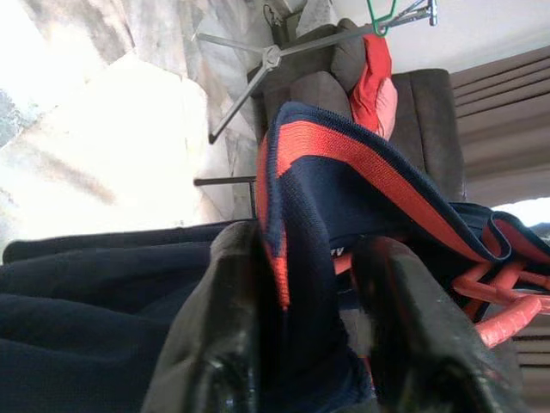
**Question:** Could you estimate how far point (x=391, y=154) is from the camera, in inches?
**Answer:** Approx. 3.9 inches

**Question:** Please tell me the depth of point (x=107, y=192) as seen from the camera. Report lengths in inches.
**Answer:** Approx. 33.4 inches

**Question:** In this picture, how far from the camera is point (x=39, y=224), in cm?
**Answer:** Approx. 69.6 centimetres

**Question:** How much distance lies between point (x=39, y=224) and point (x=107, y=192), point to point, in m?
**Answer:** Approx. 0.180 metres

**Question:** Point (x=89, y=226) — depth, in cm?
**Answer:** Approx. 79.7 centimetres

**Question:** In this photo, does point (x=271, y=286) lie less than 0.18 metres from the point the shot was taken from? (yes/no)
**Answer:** Yes

